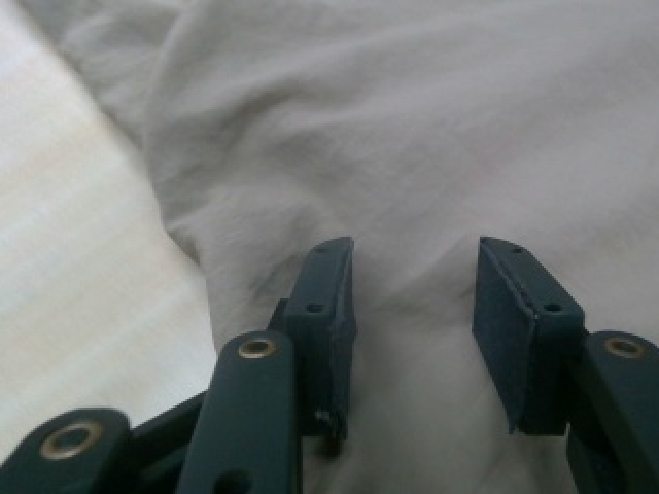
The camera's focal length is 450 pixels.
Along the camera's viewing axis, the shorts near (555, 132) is 126 millimetres out.
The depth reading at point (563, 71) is 139 millimetres.
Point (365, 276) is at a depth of 101 millimetres.
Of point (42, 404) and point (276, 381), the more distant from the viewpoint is point (42, 404).
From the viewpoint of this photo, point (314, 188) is 115 millimetres away.
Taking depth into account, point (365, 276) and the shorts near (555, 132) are 75 millimetres apart.
